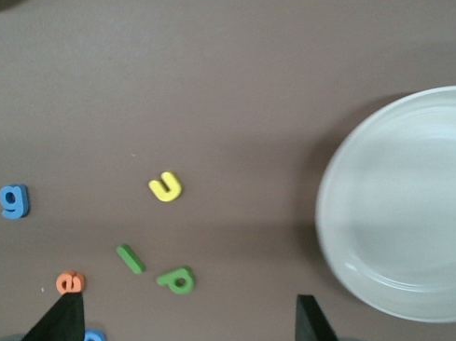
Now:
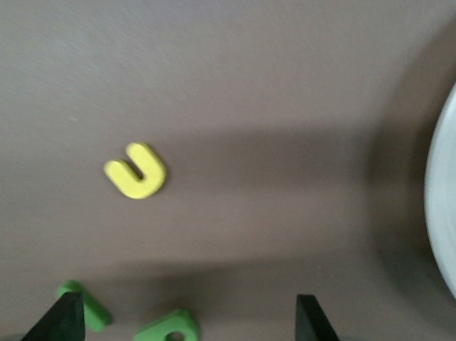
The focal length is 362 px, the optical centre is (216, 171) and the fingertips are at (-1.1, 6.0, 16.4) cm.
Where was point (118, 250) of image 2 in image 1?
[152, 229]
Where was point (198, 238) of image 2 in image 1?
[197, 225]
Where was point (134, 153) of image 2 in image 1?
[165, 177]
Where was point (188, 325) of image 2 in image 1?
[189, 274]
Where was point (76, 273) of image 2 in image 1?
[128, 240]
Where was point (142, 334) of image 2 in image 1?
[161, 277]
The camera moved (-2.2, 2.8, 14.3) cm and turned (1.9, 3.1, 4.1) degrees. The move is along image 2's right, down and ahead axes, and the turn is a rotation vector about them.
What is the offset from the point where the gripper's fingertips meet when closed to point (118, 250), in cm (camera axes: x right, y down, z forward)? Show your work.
In image 1: (152, 229)
Lens distortion: small
Corrected for the turn = (152, 229) rotated by (-1.9, -3.1, -4.1) degrees = (136, 247)
Disparity in x = 136 - 118 = 18 px
Pixels from centre = 136 - 216 = -80 px
Depth = (focal length * move right - pixels from centre * move ahead) / disparity = (362 * (-2.2) - (-80) * 14.3) / 18 = (-796.4 - (-1144)) / 18 = 347.6 / 18 = 19.3 cm
Right of the camera = (x - centre x) * depth / focal length = (118 - 216) * 19.3 / 362 = -5.2 cm
Down from the camera = (y - centre y) * depth / focal length = (250 - 171) * 19.3 / 362 = 4.2 cm
Offset = (right, down, depth) - fingertips = (-5.2, 4.2, 19.3) - (-1.1, 6.0, 16.4) = (-4.1, -1.8, 2.9) cm
Between the fingers? no
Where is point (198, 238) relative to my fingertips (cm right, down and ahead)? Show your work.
In image 1: (197, 225)
Lens distortion: small
Corrected for the turn = (197, 225) rotated by (-1.9, -3.1, -4.1) degrees = (182, 240)
Disparity in x = 182 - 198 = -16 px
Pixels from centre = 182 - 216 = -34 px
Depth = (focal length * move right - pixels from centre * move ahead) / disparity = (362 * (-2.2) - (-34) * 14.3) / (-16) = (-796.4 - (-486.2)) / (-16) = -310.2 / (-16) = 19.4 cm
Right of the camera = (x - centre x) * depth / focal length = (198 - 216) * 19.4 / 362 = -1.0 cm
Down from the camera = (y - centre y) * depth / focal length = (238 - 171) * 19.4 / 362 = 3.6 cm
Offset = (right, down, depth) - fingertips = (-1.0, 3.6, 19.4) - (-1.1, 6.0, 16.4) = (0.1, -2.4, 3.0) cm
Between the fingers? no
